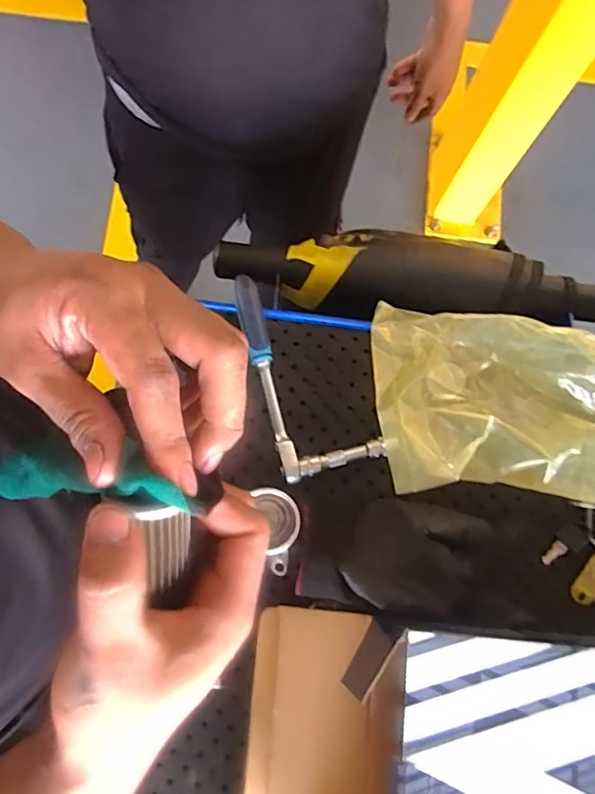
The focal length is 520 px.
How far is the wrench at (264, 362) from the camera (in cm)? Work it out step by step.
Edges: (245, 275), (308, 477)
Physical size across the view: about 18.9 cm
Apparent size = sqrt((308 - 245)^2 + (477 - 275)^2) = 212 px
Distance from the camera = focal length * physical size / apparent size = 520 * 18.9 / 212 = 46.4 cm
